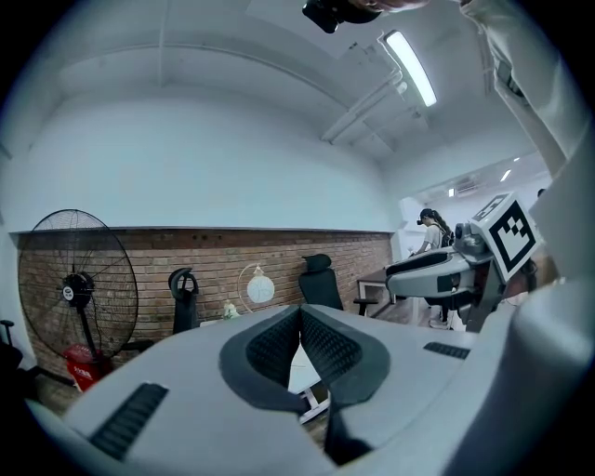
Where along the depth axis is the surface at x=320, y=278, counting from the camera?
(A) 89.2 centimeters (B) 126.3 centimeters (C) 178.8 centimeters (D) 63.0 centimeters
B
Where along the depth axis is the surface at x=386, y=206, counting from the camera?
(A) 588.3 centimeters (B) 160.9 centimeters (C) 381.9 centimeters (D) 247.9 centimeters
D
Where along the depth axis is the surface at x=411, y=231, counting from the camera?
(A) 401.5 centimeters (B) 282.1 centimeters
B
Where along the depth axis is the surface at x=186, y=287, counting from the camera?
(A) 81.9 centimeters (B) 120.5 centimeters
A
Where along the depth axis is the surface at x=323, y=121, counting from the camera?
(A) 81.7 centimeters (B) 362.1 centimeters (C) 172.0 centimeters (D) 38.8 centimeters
C
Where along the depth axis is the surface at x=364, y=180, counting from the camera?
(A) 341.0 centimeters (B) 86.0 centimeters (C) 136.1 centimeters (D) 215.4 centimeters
D
